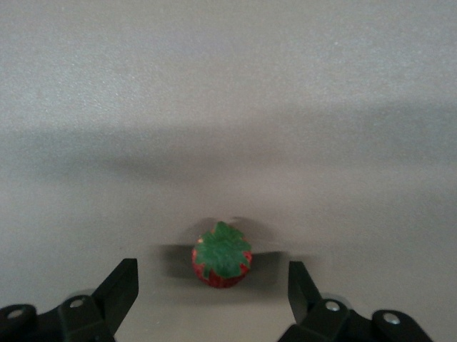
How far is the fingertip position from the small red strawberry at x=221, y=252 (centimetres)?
3.9
